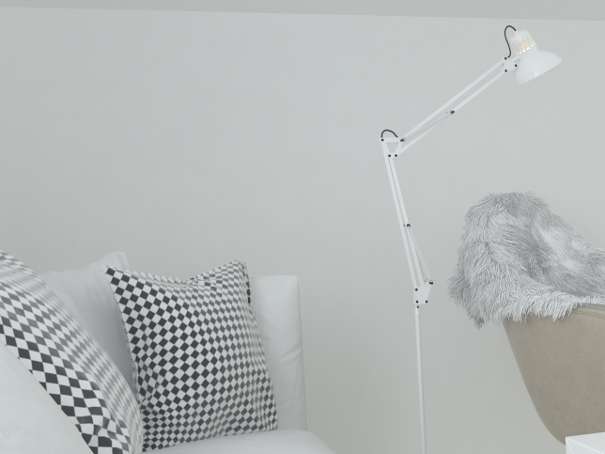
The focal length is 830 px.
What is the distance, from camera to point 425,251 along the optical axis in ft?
9.61

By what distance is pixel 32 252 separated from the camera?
2.64 metres

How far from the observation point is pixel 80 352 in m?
1.23

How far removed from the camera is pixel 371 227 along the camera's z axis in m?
2.89

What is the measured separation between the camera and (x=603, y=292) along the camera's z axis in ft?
7.89

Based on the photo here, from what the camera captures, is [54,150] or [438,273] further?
[438,273]

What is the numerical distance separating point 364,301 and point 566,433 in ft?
3.18

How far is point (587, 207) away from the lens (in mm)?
3075

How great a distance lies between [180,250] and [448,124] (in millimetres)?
1043

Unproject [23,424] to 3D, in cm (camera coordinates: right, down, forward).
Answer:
(-25, 18, 77)

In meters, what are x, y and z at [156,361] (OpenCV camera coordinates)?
(-0.30, 0.28, 1.74)

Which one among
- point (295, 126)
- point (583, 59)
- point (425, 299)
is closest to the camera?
point (425, 299)

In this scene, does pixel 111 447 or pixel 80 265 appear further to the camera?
pixel 80 265

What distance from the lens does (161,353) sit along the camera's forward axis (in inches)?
68.4

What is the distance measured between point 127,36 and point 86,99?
0.80ft

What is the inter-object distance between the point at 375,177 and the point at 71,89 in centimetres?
105

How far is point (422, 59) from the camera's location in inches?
116

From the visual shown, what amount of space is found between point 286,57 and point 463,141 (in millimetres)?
702

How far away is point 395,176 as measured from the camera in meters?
2.03

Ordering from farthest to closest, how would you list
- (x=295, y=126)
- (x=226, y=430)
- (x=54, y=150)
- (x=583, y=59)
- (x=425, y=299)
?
(x=583, y=59) → (x=295, y=126) → (x=54, y=150) → (x=425, y=299) → (x=226, y=430)

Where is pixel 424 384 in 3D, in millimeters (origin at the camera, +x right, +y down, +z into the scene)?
(427, 552, 2924)

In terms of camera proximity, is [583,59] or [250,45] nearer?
[250,45]

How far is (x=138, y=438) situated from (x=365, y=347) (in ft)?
5.48
